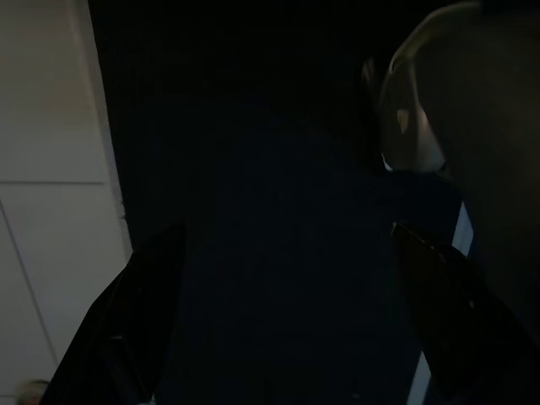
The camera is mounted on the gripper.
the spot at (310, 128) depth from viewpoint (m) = 0.520
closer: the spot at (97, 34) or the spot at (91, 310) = spot at (91, 310)
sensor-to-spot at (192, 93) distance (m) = 0.509
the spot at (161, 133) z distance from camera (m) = 0.529
